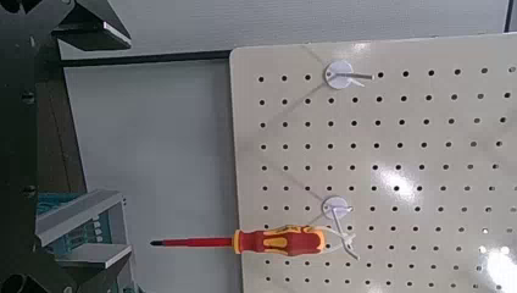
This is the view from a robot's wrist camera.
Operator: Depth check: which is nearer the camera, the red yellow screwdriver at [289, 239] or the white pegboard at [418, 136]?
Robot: the red yellow screwdriver
